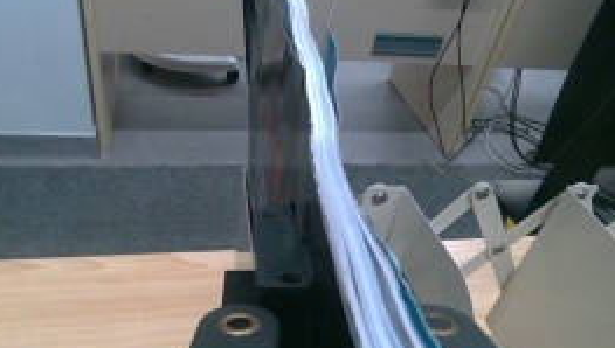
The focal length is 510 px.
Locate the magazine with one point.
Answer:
[309, 169]

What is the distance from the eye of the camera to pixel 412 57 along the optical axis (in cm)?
159.8

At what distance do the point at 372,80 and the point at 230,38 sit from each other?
941mm

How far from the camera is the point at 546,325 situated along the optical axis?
1.122ft

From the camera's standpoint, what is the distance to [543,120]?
201.4cm

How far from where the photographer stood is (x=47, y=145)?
4.874 ft

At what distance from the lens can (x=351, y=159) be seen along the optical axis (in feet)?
5.76

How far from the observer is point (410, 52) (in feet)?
5.21

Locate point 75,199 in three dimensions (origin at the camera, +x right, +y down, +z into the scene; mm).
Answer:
(-652, 71, 1367)

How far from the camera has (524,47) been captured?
1.68m

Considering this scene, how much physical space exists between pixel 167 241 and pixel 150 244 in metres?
0.04

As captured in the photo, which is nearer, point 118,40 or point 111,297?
point 111,297

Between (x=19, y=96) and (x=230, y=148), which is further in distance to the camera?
(x=230, y=148)

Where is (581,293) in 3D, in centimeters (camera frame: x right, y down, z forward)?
(16.1, 7.2, 31.3)

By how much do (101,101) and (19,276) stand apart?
117.4 cm

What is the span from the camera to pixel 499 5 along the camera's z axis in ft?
5.11

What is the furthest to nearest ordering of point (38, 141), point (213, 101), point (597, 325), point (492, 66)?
1. point (213, 101)
2. point (492, 66)
3. point (38, 141)
4. point (597, 325)

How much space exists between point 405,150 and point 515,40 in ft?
1.58
